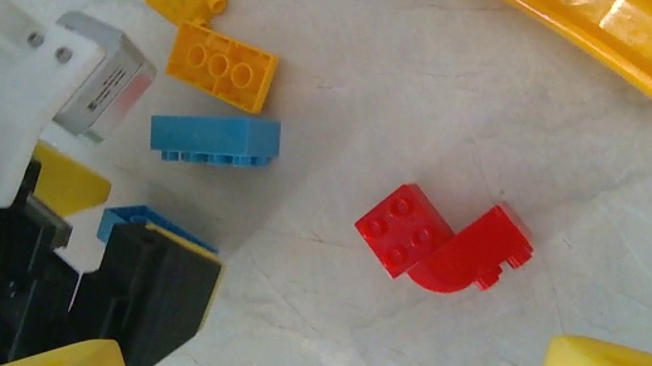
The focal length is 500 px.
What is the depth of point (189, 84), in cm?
29.6
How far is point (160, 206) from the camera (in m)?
0.307
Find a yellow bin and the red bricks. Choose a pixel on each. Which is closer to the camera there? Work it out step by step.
Yellow bin: pixel (569, 0), depth ≈ 17.5 cm
Red bricks: pixel (439, 238), depth ≈ 21.3 cm
Depths: 17.5 < 21.3
Closer: yellow bin
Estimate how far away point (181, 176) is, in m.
0.300
